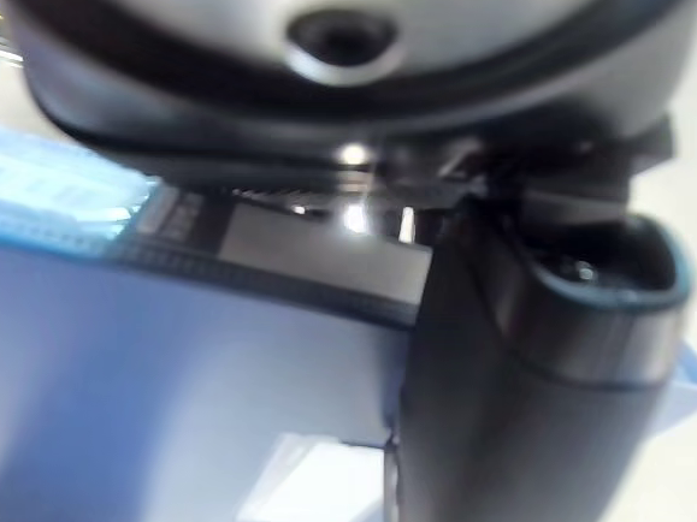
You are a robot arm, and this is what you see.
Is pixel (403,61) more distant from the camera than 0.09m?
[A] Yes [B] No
B
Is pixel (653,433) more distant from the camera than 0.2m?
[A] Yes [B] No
B
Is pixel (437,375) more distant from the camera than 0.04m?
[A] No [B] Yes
B
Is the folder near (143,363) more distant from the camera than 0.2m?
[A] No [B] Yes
A
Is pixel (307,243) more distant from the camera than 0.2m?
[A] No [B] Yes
A
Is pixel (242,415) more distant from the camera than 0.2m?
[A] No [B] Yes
A
